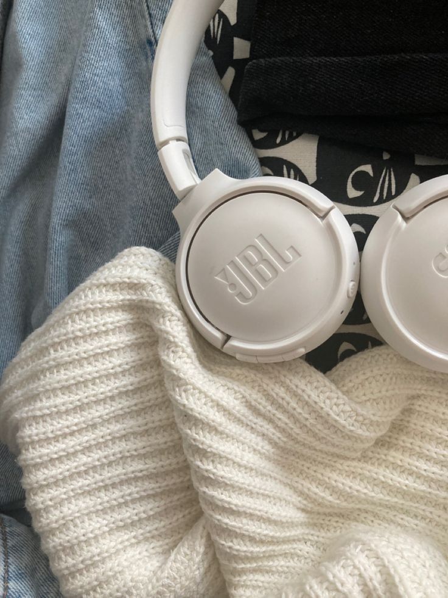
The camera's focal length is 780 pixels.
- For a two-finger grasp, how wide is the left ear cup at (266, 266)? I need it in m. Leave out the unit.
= 0.070
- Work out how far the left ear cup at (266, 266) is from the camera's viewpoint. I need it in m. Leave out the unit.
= 0.296
